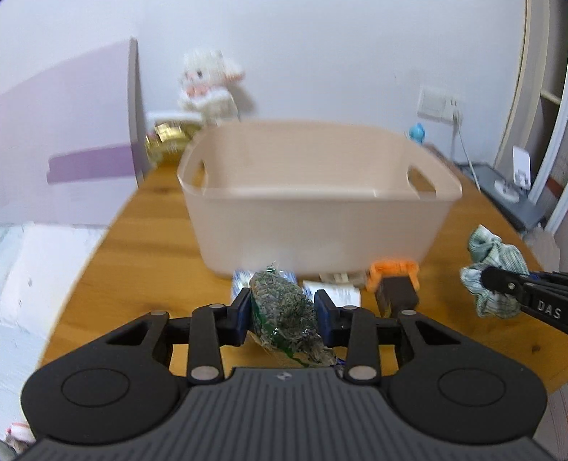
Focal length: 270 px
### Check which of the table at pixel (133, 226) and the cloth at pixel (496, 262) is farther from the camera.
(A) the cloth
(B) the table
(B) the table

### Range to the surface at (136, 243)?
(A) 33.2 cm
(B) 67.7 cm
(A) 33.2 cm

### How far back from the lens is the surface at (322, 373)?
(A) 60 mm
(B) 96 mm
(A) 60 mm

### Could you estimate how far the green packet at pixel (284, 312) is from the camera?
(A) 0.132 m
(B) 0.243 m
(A) 0.132 m

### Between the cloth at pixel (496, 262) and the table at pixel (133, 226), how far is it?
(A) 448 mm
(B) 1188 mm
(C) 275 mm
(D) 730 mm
(A) 448 mm

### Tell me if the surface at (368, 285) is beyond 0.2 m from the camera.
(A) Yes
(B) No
(A) Yes

